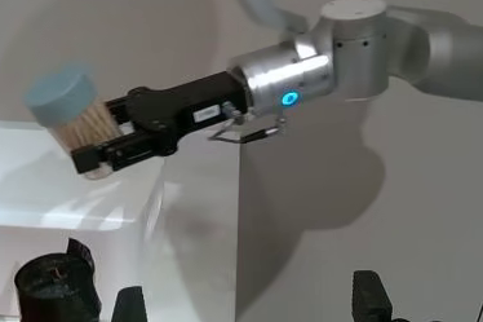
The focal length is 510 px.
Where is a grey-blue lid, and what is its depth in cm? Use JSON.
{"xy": [58, 97], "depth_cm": 36.1}
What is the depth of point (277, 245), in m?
0.997
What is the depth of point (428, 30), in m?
0.414
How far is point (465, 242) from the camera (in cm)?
98.5
